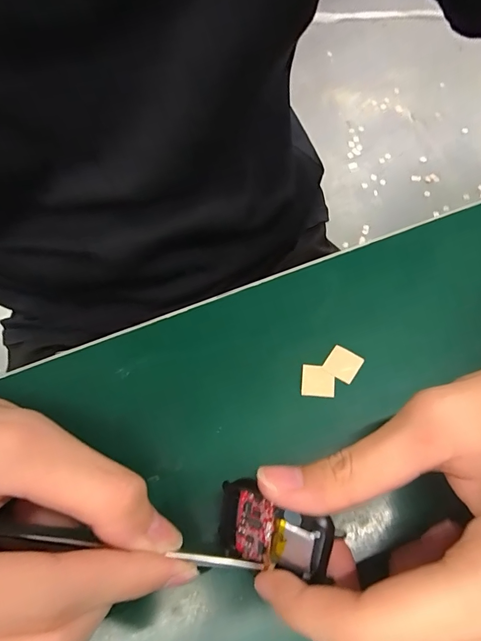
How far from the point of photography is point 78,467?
128 millimetres

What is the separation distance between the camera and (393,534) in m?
0.157

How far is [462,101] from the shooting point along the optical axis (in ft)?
4.549

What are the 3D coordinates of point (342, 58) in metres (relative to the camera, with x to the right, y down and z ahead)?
(0.363, -0.846, 1.497)

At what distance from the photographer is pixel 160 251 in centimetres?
39.3

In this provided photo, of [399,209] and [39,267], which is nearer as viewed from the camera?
[39,267]

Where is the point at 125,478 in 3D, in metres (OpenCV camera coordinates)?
(-0.039, 0.057, 0.133)

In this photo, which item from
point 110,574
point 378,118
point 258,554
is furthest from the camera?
point 378,118

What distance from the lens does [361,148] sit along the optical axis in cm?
130.9

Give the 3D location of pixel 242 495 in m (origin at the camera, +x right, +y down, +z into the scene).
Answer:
(0.002, 0.068, 0.141)

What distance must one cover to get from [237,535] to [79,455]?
6.6 cm

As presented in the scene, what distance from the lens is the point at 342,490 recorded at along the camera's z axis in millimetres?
119

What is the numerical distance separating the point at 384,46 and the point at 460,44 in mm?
249

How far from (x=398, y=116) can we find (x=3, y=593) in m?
1.575

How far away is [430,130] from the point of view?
1339 millimetres

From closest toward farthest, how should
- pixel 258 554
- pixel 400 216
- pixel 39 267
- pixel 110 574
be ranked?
pixel 110 574 → pixel 258 554 → pixel 39 267 → pixel 400 216

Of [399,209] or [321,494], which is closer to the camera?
[321,494]

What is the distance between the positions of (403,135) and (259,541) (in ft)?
4.774

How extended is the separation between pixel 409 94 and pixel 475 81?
22.4 centimetres

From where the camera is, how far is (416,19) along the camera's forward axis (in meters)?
1.517

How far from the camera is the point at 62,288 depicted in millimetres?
393

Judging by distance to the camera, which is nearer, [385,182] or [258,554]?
[258,554]

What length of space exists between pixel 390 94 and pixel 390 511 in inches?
60.98
